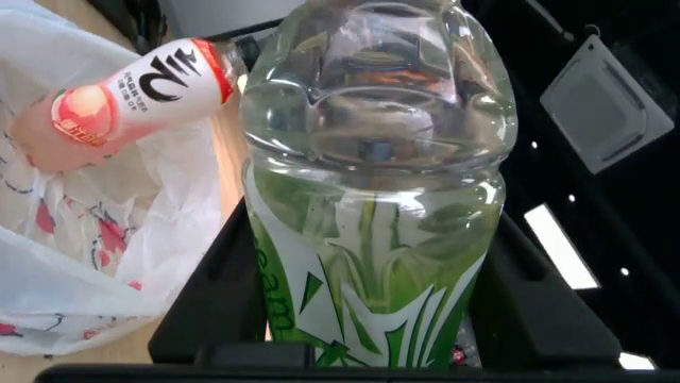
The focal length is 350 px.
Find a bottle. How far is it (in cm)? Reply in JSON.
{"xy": [77, 127], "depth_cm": 28.2}
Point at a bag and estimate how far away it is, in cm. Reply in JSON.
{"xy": [109, 227], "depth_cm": 35.2}
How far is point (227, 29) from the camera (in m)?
0.557
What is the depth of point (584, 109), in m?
2.525
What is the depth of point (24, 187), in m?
0.273
